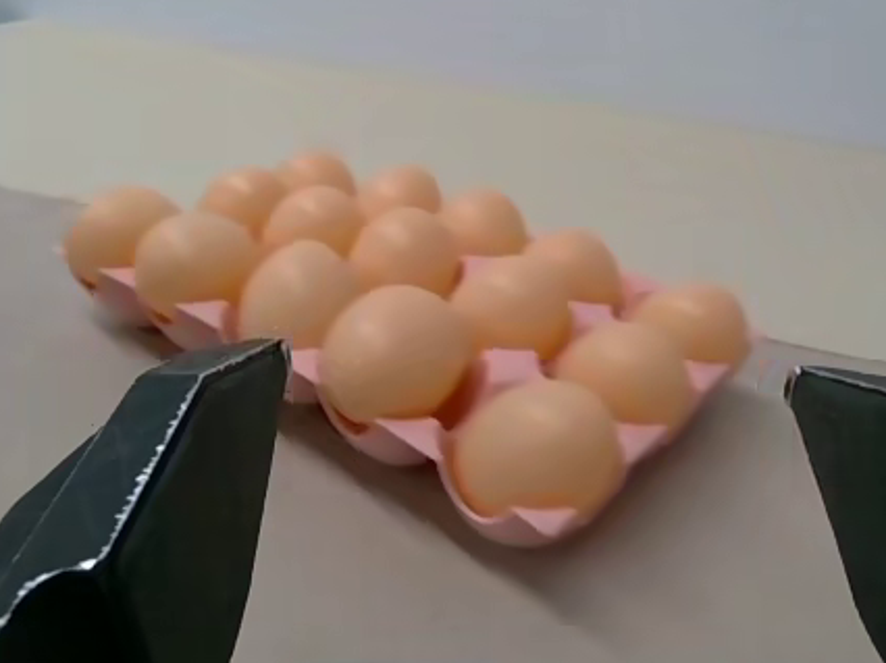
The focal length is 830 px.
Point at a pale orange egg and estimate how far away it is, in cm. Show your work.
Position in the image: (194, 258)
Edges: (135, 272), (257, 247)
Span in pixels = √((257 - 135)² + (272 - 247)²) = 125 px
True span ≈ 4.1 cm
Distance from the camera = focal length · true span / span in pixels = 830 · 4.1 / 125 = 27.2 cm
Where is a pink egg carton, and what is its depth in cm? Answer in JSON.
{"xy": [198, 325], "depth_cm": 26.6}
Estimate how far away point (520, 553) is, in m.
0.22
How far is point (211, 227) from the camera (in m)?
0.28
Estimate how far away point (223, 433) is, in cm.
7.7
